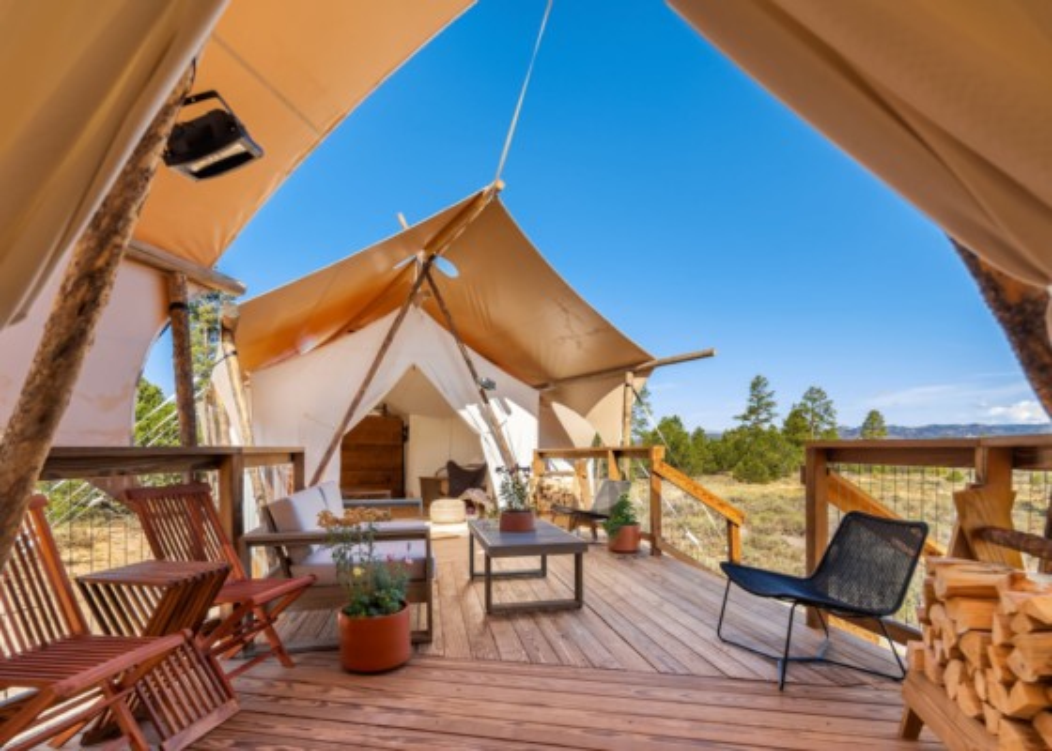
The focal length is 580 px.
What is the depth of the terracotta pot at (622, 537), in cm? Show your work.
Opposite edges: (608, 538), (641, 538)
Physical span ~ 28.4 cm
Span in the image = 641 - 608 = 33 px
Depth = focal length * physical span / span in the image = 580 * 28.4 / 33 = 499.2 cm
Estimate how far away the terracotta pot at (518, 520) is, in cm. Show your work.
Opposite edges: (498, 520), (534, 520)
Physical span ~ 23.0 cm
Span in the image = 534 - 498 = 36 px
Depth = focal length * physical span / span in the image = 580 * 23.0 / 36 = 370.6 cm
